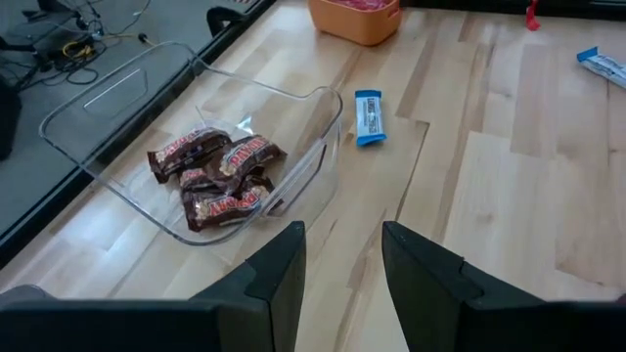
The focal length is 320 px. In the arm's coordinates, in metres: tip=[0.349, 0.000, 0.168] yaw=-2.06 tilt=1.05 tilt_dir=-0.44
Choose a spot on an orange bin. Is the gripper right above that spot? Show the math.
Orange bin: pixel (366, 27)
Going straight down, the gripper lands at: (350, 350)
Offset right in the image ≈ 0.053 m
Offset up in the image ≈ 0.413 m
Image right, in the arm's axes = (cos(yaw), sin(yaw)) = (cos(-2.06), sin(-2.06)) = (-0.470, -0.883)
Image up, in the arm's axes = (-sin(yaw), cos(yaw)) = (0.883, -0.470)
Move = offset right · image right + offset up · image up = 0.053 · (-0.470, -0.883) + 0.413 · (0.883, -0.470) = (0.340, -0.241) m
New position = tip + move = (0.349, 0.000) + (0.340, -0.241) = (0.689, -0.241) m
Distance to move = √(0.340² + (-0.241)²) = 0.417 m
Lined up (within 0.02 m)? 0.417 ≥ 0.02, so no
